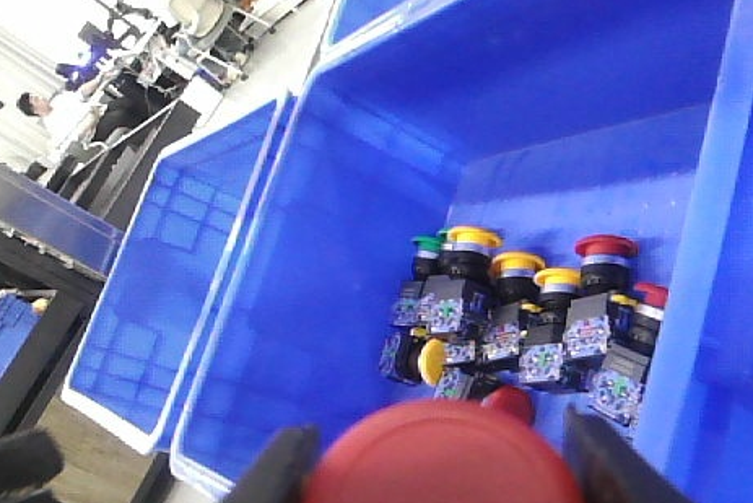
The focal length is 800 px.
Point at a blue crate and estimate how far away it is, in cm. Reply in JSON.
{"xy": [126, 373], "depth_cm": 96.4}
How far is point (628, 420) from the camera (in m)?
0.424
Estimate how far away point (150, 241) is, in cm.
99.0
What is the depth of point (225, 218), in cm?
103.7
